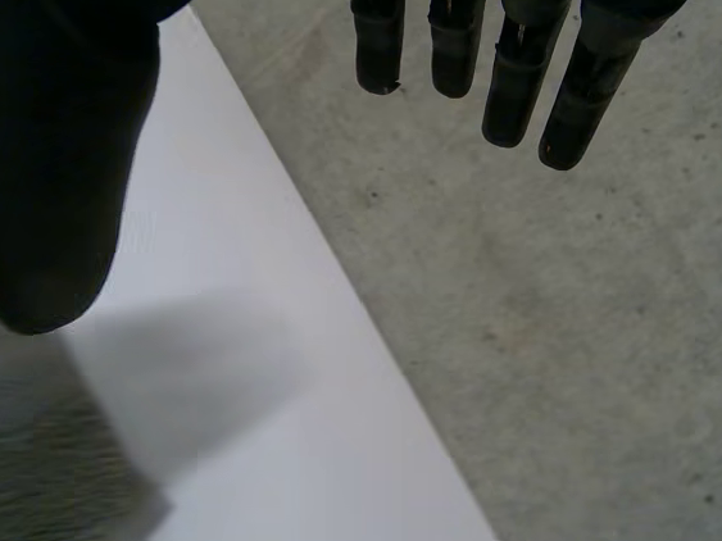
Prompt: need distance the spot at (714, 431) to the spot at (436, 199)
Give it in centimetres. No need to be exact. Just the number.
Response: 35

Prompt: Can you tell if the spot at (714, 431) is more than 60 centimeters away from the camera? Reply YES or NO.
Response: NO

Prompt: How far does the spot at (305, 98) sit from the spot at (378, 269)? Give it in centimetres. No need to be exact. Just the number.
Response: 22

